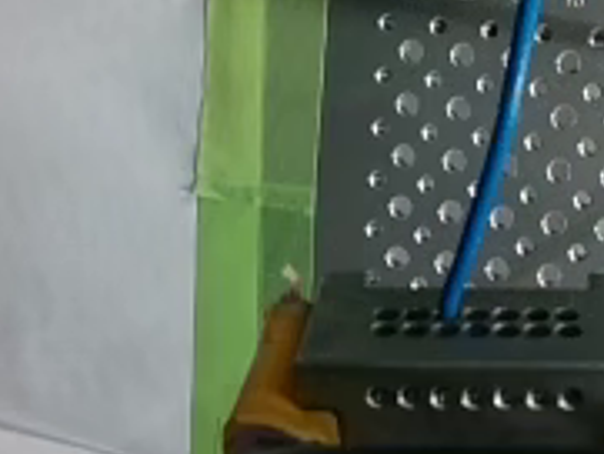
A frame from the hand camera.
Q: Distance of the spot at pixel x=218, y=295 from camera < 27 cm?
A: no
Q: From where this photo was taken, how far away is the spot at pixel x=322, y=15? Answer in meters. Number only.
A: 0.387
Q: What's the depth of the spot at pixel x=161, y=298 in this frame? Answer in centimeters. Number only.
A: 43.1
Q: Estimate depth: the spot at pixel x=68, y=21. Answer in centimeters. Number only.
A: 42.9
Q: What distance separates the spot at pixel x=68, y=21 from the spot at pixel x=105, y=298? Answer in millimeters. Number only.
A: 115
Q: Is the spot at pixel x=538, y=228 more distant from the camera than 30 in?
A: no
